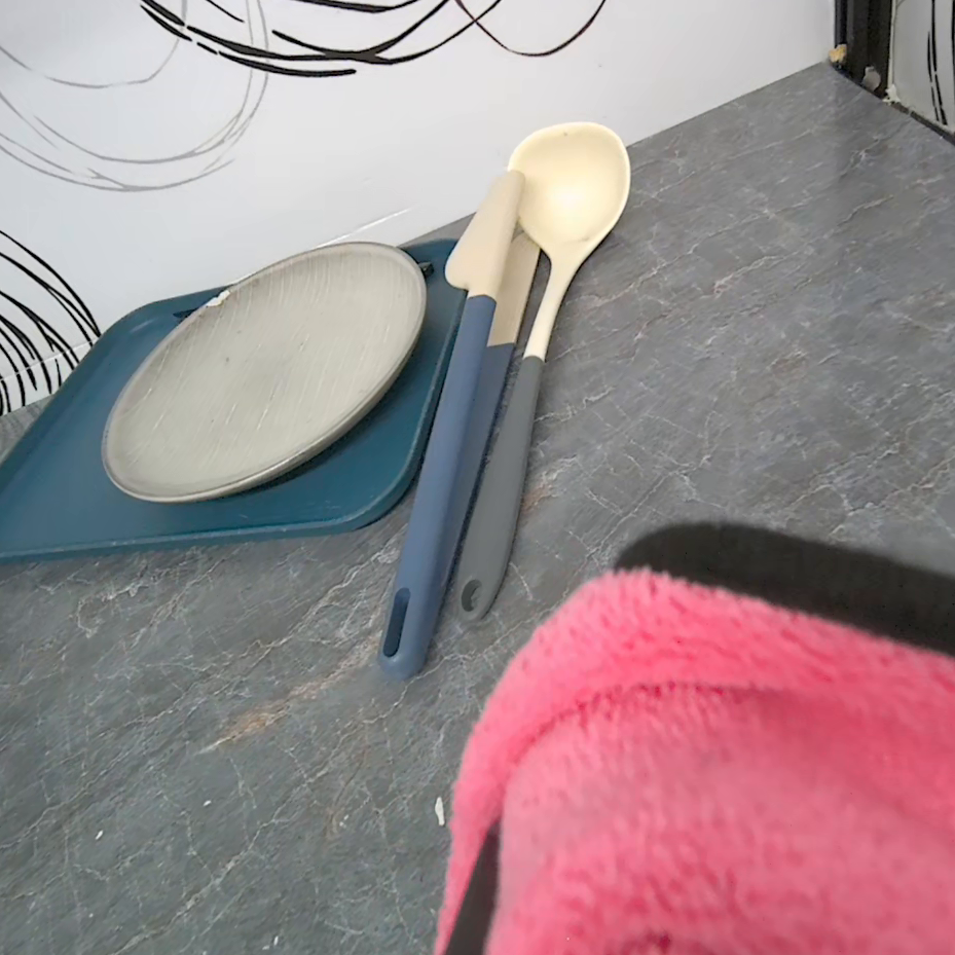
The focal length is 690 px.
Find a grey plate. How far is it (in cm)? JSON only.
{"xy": [273, 368], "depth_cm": 42.0}
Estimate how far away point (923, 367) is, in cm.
29.5
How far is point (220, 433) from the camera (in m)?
0.394
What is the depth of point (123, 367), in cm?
49.6
